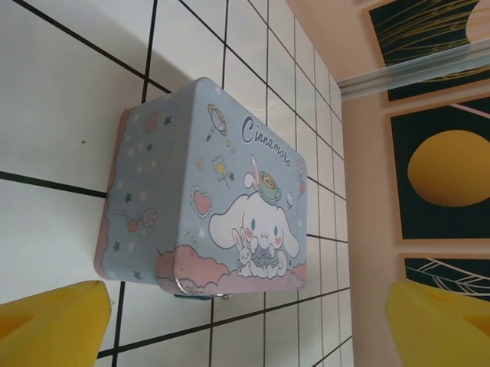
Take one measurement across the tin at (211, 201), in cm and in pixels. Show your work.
Real span ≈ 12.8 cm
Endpoints: (195, 295), (230, 96)
Apparent span = √((230 − 195)² + (295 − 96)²) = 202 px
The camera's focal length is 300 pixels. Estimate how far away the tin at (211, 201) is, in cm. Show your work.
Distance = focal length × real span ÷ apparent span = 300 × 12.8 ÷ 202 = 19.0 cm
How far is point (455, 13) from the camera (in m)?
0.592
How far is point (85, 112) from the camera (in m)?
0.196
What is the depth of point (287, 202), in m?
0.266
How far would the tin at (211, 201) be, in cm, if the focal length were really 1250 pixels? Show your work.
Distance = focal length × real span ÷ apparent span = 1250 × 12.8 ÷ 202 = 79.2 cm
